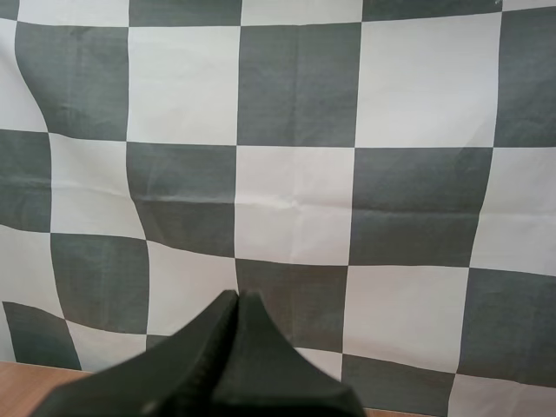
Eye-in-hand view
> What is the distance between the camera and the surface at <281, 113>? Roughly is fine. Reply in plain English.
Approximately 43 centimeters.
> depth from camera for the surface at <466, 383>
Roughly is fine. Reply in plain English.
Maybe 47 centimeters.
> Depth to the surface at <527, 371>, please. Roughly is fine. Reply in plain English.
44 centimeters or so.
